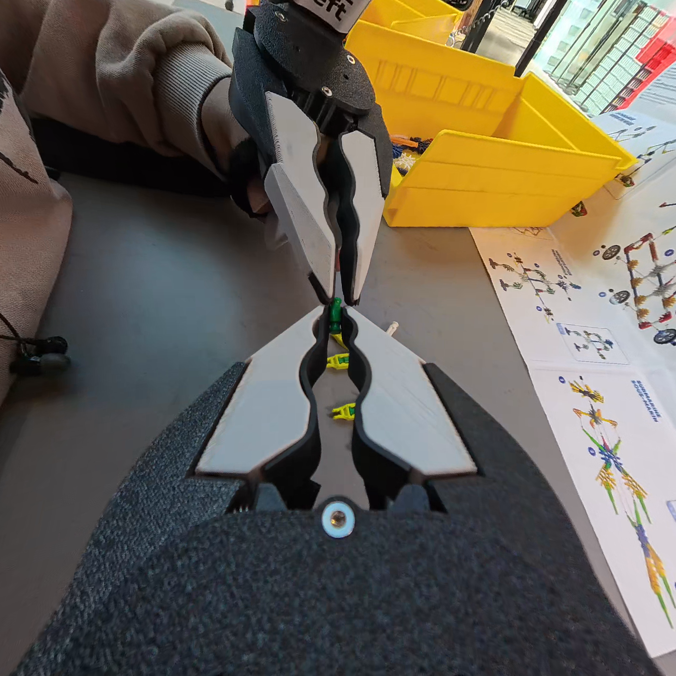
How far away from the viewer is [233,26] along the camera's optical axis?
18.27 inches

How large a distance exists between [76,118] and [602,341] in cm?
52.4

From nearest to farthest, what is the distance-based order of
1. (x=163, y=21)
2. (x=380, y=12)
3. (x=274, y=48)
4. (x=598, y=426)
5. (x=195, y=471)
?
(x=195, y=471), (x=274, y=48), (x=163, y=21), (x=598, y=426), (x=380, y=12)

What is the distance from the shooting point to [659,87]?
0.357 m

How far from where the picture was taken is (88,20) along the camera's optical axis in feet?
0.616

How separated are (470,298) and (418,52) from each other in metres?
0.306

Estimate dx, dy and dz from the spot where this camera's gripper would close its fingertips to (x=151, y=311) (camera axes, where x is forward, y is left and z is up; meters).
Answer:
(0.040, 0.127, 0.003)

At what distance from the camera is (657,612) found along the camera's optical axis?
0.182m

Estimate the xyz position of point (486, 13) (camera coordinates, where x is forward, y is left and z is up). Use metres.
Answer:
(2.911, -1.520, 3.334)

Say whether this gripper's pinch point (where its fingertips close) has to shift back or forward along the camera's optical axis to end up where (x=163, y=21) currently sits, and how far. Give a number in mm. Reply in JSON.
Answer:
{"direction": "forward", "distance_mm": 23}

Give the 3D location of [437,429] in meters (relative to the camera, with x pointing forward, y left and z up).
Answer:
(0.074, -0.026, -0.024)

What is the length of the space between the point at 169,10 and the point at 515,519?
12.70 inches

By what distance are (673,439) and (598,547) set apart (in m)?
0.155

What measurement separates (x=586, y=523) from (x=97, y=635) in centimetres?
27.8

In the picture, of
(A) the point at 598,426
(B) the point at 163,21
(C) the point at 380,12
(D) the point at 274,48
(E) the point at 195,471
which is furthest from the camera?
(C) the point at 380,12

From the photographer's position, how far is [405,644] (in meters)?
0.039

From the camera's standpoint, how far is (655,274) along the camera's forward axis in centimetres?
30.2

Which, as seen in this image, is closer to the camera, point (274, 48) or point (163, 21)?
point (274, 48)

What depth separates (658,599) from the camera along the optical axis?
0.610 ft

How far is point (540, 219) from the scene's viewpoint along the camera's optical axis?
376mm

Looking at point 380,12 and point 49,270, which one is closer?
point 49,270

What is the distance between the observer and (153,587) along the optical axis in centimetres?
4.4

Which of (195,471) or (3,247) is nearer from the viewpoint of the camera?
(195,471)

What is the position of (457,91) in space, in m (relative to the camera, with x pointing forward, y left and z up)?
(0.388, -0.164, 0.337)

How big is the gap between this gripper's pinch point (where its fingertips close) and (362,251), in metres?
0.033

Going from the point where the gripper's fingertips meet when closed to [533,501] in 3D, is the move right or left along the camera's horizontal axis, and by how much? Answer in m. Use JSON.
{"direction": "right", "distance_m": 0.040}
